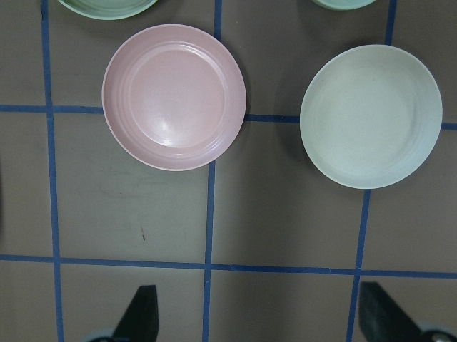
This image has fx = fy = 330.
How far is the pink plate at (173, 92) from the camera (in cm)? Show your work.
Actual size ≈ 20.0 cm
Edges: (174, 24), (174, 169)
Size in the image = 169 - 24 = 145 px
Depth = focal length * actual size / size in the image = 330 * 20.0 / 145 = 45.5 cm
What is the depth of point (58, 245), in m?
0.52
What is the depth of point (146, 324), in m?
0.13
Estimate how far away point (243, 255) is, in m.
0.53
